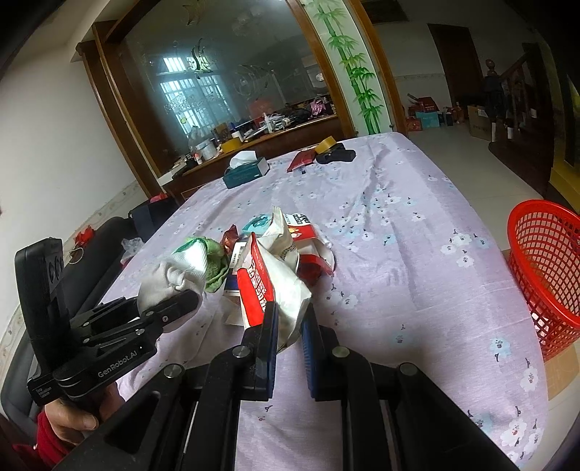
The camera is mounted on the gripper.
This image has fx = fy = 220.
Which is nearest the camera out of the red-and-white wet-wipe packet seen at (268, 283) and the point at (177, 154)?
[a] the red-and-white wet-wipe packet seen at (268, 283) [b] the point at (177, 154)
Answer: [a]
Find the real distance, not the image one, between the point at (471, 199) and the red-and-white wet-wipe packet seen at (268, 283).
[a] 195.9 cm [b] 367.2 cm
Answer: [a]
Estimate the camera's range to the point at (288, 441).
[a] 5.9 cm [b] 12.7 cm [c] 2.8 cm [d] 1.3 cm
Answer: [b]
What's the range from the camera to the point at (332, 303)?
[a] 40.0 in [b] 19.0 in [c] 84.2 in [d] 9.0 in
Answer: [d]
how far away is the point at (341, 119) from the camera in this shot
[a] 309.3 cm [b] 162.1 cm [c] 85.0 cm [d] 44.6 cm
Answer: [c]
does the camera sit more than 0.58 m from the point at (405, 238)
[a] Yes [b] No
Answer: [b]
